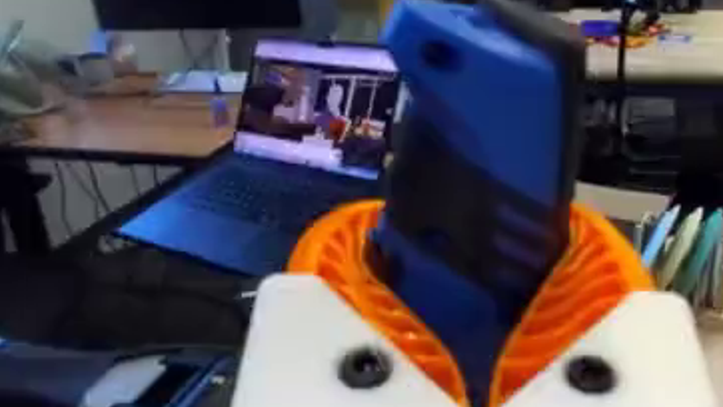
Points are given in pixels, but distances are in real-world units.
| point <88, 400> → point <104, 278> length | 219 cm |
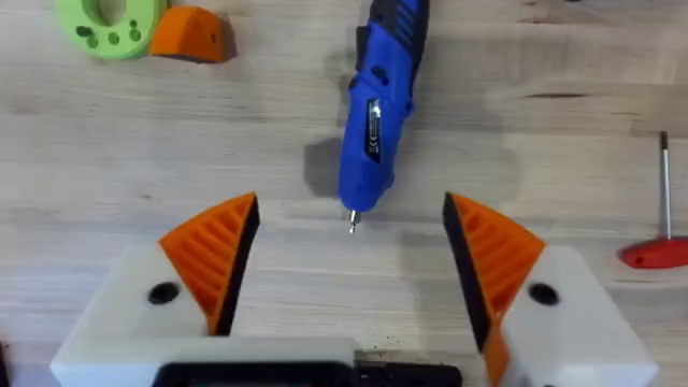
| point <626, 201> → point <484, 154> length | 14 cm |
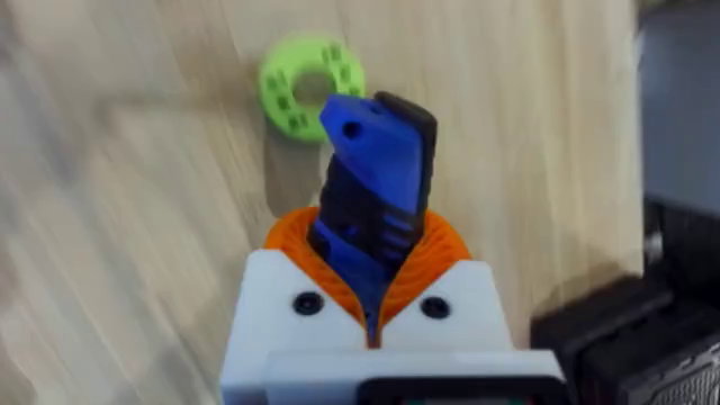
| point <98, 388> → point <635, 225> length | 62 cm |
